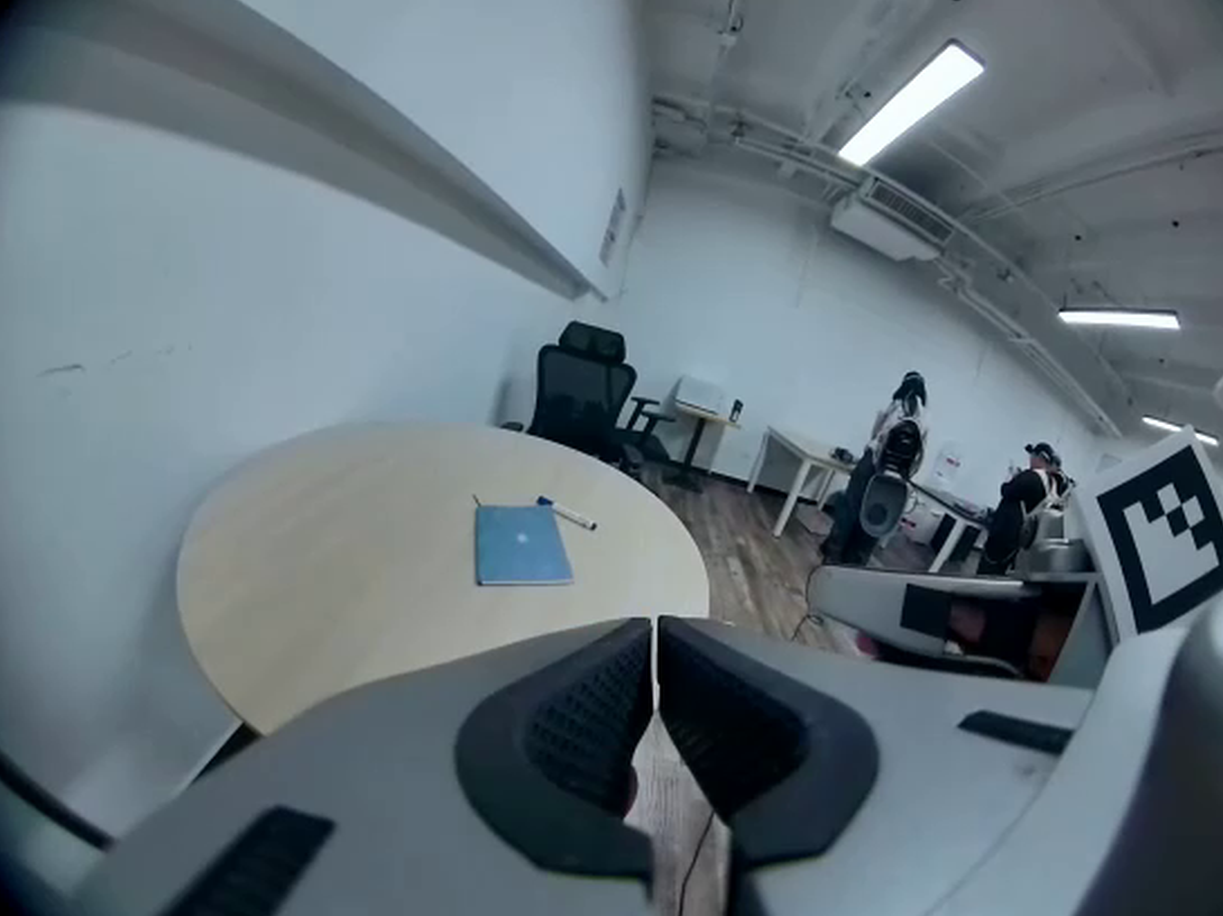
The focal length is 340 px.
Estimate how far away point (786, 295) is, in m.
3.271
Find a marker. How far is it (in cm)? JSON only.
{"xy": [568, 515], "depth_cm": 71.5}
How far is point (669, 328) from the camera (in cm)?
336.6
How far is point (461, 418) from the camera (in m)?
1.408
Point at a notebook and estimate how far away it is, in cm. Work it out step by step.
Position in the image: (526, 546)
Opposite edges: (474, 542), (562, 542)
Size in the image = 562 - 474 = 88 px
Actual size ~ 15.9 cm
Distance from the camera = focal length * actual size / size in the image = 340 * 15.9 / 88 = 61.4 cm
